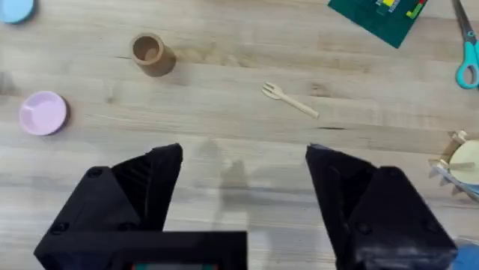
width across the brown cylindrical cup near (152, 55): 2.2 inches
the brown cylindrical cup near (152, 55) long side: 3.1 inches
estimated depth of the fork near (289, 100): 19.7 inches
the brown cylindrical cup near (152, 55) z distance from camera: 19.1 inches
